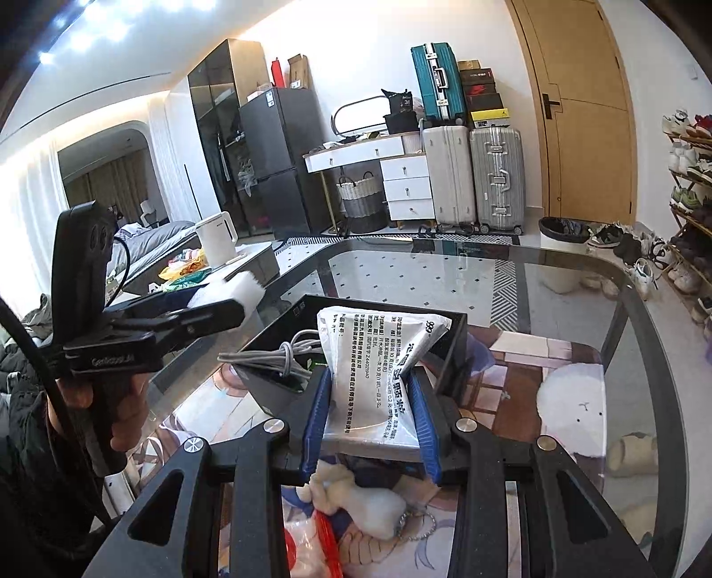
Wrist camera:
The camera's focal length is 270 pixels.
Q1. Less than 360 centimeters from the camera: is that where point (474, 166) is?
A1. yes

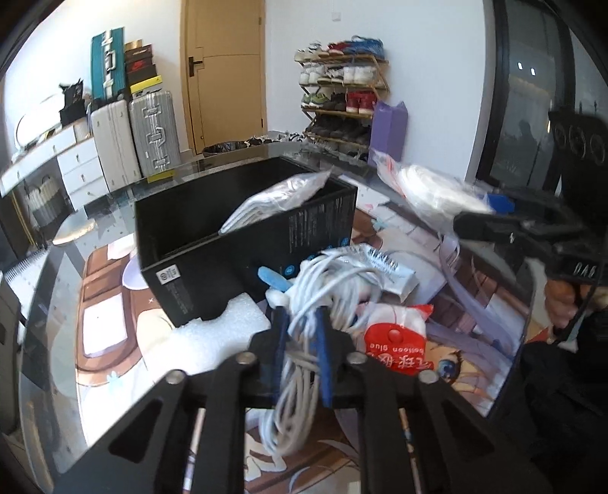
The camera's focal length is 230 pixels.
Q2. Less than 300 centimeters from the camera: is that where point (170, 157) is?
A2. yes

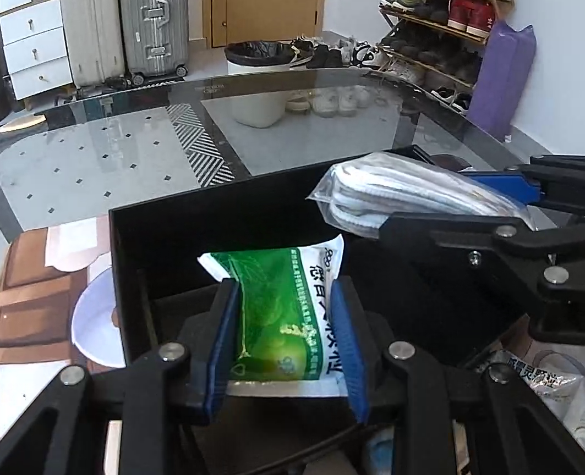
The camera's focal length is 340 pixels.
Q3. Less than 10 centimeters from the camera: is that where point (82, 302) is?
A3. no

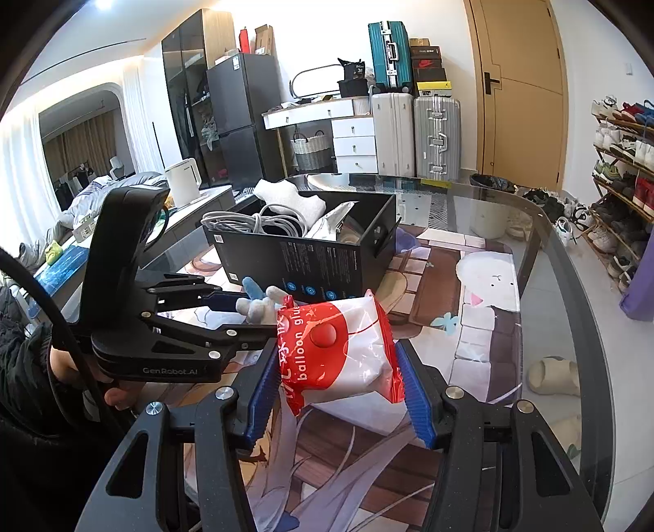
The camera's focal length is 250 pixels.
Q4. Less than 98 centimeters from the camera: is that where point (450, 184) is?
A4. yes

